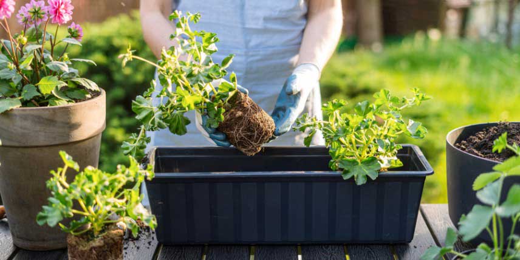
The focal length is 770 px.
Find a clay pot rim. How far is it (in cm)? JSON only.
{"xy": [62, 106], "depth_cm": 125.7}
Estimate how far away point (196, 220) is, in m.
1.300
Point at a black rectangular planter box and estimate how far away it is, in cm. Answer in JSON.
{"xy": [280, 198], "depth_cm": 128.1}
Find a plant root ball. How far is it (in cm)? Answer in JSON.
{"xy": [246, 124], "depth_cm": 133.6}
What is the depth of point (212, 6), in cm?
168.4
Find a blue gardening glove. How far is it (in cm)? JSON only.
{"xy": [294, 97], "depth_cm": 148.2}
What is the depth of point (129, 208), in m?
1.129
